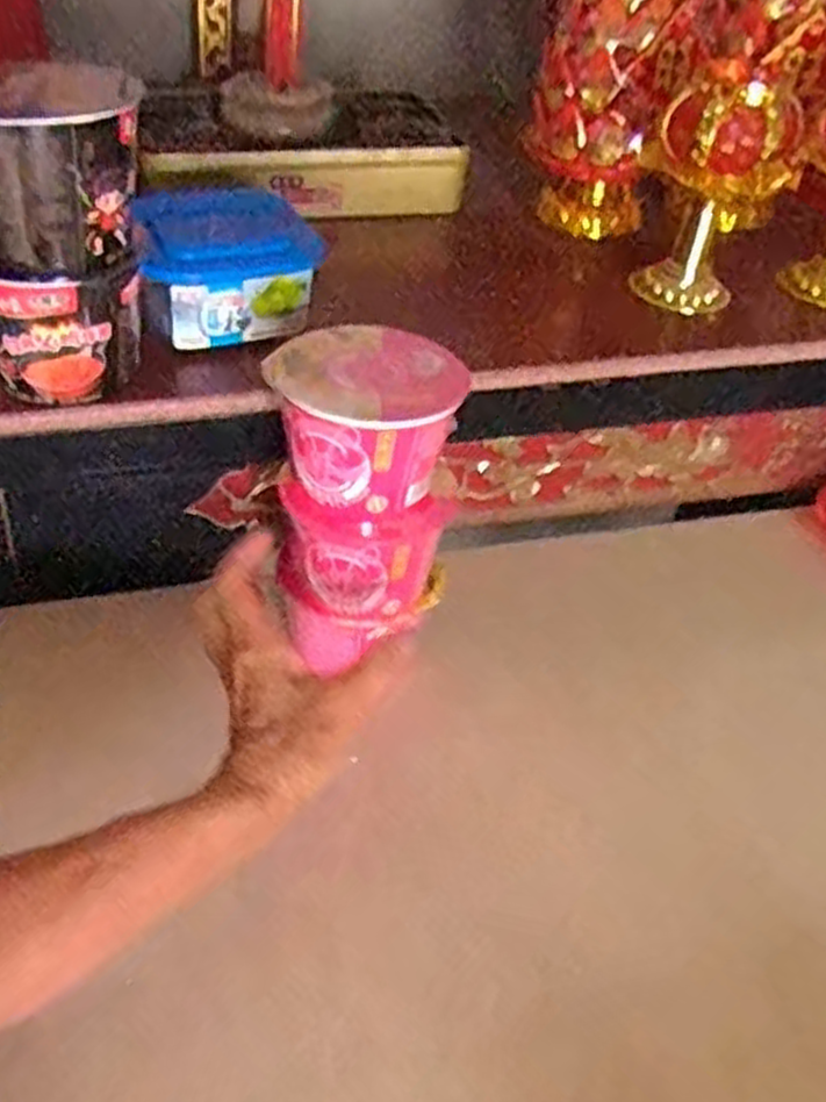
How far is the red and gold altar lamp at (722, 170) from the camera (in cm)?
61.5
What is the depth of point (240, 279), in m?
0.53
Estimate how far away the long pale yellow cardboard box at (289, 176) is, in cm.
71.8
